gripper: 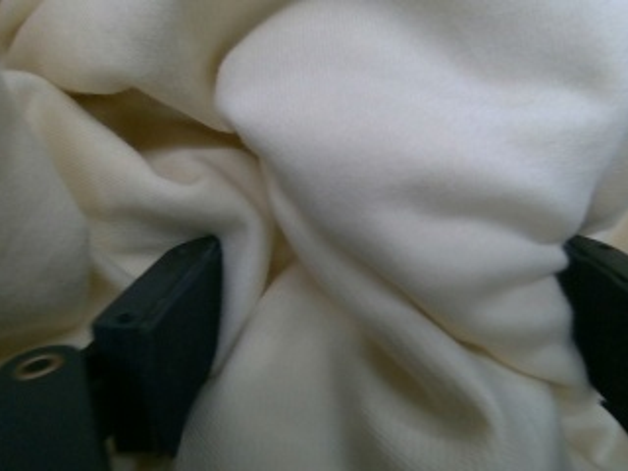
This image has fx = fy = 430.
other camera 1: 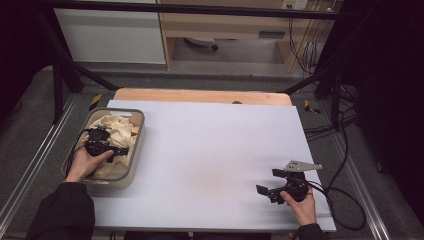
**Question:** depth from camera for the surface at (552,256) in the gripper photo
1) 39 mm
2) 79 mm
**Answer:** 2)

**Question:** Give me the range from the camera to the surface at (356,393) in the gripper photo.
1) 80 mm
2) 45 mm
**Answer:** 1)

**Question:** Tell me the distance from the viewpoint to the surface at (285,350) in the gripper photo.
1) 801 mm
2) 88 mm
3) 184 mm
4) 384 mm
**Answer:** 2)

